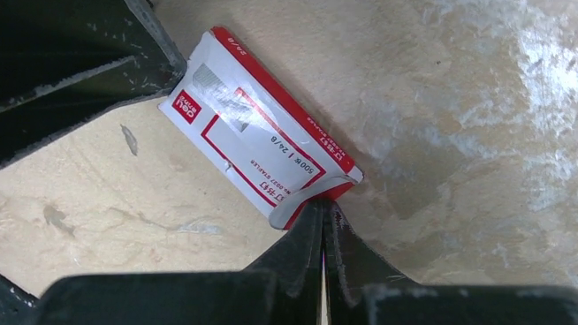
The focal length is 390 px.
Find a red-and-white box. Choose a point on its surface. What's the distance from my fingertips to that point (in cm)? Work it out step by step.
Where the fingertips would meet: at (322, 230), depth ≈ 14.8 cm
Red-and-white box: at (230, 106), depth ≈ 13.7 cm
Forward = object depth − fingertip depth = 13.7 − 14.8 = -1.1 cm
Right of the fingertips ≈ -3.3 cm
Down from the fingertips ≈ -4.6 cm
Straight-line distance = √(forward² + right² + down²) = √((-1.1)² + (-3.3)² + (-4.6)²) = 5.8 cm
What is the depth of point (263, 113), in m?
0.13
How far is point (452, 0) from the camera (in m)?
0.12
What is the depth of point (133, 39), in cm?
10.1
